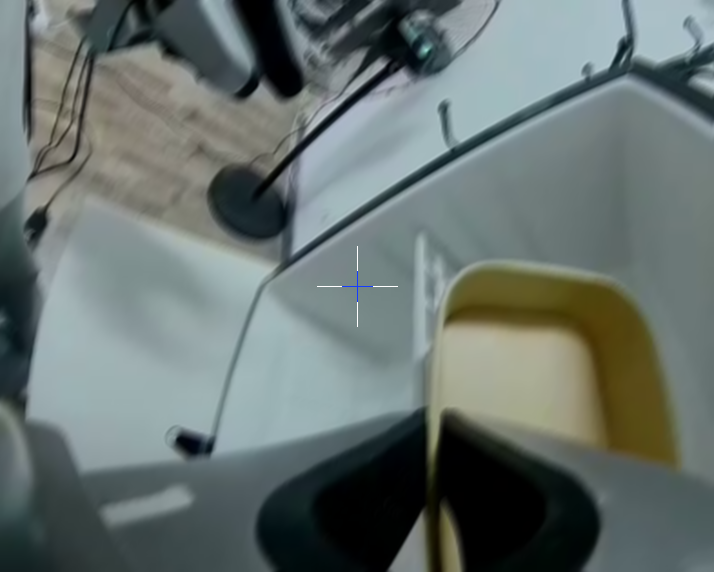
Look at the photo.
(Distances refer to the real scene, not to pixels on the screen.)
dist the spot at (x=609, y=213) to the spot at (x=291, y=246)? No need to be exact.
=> Just about 130 centimetres.
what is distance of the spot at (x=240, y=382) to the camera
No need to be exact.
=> That's 29 centimetres.
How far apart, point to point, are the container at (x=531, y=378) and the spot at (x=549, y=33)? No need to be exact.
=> The distance is about 123 centimetres.
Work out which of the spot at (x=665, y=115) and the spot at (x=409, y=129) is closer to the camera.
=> Looks like the spot at (x=665, y=115).
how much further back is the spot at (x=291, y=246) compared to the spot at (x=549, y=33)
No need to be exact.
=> Estimated 74 centimetres.
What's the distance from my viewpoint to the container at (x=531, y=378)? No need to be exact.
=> Roughly 12 centimetres.
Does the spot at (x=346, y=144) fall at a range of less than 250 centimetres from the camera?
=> yes
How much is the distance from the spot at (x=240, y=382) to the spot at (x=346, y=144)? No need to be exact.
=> Estimated: 130 centimetres.
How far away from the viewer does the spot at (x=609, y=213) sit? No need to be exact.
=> Roughly 17 centimetres.
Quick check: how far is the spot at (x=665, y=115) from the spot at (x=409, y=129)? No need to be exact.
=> They're about 104 centimetres apart.
